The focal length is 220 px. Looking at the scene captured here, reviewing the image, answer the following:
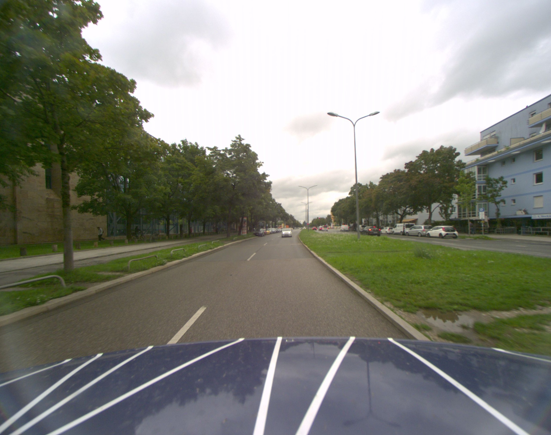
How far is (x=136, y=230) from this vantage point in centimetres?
2712

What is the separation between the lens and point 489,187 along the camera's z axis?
90.8 feet

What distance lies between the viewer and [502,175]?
97.5 feet

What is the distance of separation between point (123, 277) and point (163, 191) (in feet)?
50.1

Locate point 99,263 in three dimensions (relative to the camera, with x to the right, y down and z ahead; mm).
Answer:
(-8161, 2159, 10114)

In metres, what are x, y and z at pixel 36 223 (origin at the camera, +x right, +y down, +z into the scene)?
(-25.13, 0.66, 23.26)

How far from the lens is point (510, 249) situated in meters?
12.8

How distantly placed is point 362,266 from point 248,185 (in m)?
20.9

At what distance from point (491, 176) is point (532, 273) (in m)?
36.4

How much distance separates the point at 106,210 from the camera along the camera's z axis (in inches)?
758

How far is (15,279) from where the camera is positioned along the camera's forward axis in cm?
713

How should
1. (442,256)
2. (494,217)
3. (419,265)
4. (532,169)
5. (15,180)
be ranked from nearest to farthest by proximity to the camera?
(419,265) → (442,256) → (15,180) → (532,169) → (494,217)

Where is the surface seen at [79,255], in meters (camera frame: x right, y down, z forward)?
(-11.70, 2.27, 13.05)

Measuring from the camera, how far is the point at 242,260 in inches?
435

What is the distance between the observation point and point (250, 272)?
8017 millimetres

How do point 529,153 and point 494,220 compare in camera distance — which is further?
point 494,220

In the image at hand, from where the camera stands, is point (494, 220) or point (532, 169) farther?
point (494, 220)

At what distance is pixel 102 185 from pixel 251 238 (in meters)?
18.9

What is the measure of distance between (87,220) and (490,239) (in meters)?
46.9

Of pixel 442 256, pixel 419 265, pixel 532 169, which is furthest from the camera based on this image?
pixel 532 169

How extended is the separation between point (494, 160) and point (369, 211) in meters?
29.8

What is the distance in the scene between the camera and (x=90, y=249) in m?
14.8

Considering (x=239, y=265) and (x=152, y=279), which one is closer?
(x=152, y=279)
